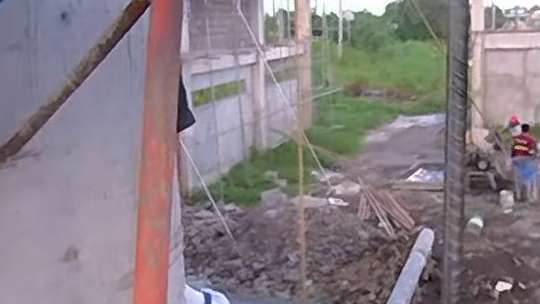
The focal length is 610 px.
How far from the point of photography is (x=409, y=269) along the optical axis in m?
1.627

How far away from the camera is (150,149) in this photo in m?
0.449

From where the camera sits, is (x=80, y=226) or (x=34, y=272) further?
(x=80, y=226)

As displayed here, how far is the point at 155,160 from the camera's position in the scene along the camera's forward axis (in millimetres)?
449

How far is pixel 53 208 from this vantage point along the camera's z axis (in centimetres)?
51.1

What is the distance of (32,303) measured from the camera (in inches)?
19.36

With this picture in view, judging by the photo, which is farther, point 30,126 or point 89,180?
point 89,180

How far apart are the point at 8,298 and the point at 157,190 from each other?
0.460ft

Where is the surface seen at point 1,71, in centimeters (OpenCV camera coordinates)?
(-19.7, -5.9, 44.9)

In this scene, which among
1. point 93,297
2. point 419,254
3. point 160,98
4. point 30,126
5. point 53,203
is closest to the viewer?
point 30,126

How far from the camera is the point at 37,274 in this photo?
497 millimetres

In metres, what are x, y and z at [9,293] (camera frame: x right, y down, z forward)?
(-0.195, 0.106, 0.467)

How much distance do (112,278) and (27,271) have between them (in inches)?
4.64

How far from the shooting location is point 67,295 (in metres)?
0.532

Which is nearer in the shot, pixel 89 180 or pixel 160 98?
pixel 160 98

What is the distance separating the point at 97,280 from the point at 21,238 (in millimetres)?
113

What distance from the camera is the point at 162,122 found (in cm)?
45.1

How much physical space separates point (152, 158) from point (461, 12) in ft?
0.857

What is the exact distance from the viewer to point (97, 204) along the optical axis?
0.568 metres

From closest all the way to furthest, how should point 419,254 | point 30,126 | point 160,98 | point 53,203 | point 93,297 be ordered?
point 30,126
point 160,98
point 53,203
point 93,297
point 419,254

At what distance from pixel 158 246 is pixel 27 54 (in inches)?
7.08

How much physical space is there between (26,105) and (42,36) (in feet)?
0.190

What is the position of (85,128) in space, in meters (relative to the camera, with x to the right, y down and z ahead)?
(-0.162, -0.021, 0.537)
